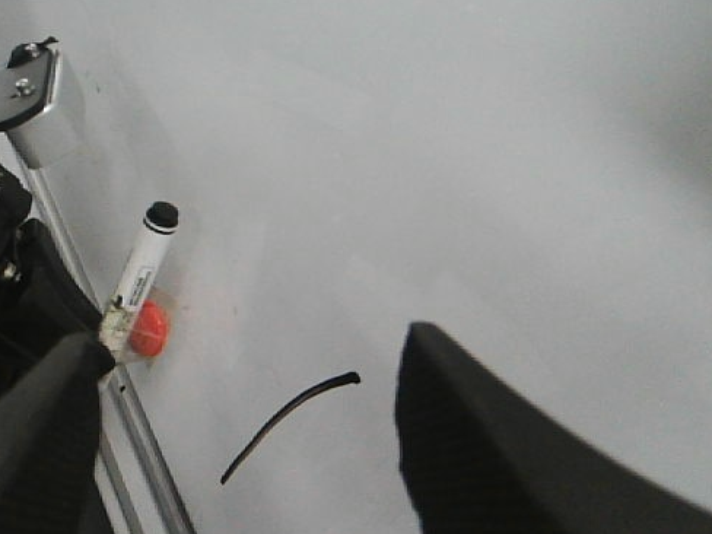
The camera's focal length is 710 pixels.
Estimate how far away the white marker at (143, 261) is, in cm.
35.0
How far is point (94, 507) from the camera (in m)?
0.497
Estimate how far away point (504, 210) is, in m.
0.199
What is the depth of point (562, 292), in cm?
18.7
